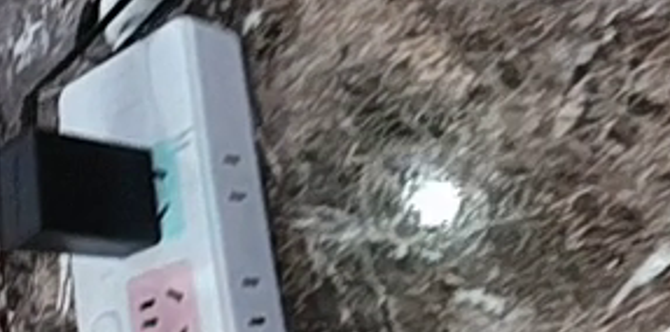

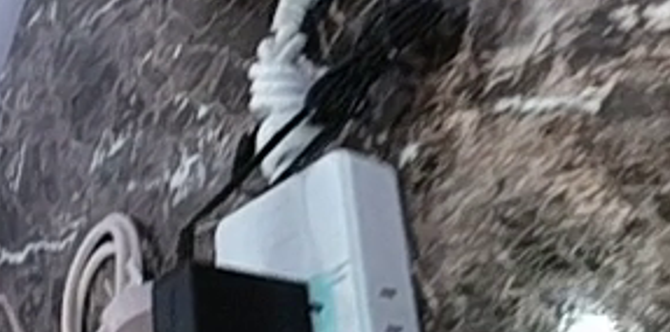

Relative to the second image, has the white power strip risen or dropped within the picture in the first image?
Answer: risen
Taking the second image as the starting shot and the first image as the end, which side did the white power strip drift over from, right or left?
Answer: right
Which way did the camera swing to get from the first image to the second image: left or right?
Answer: left
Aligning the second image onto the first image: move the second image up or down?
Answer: up
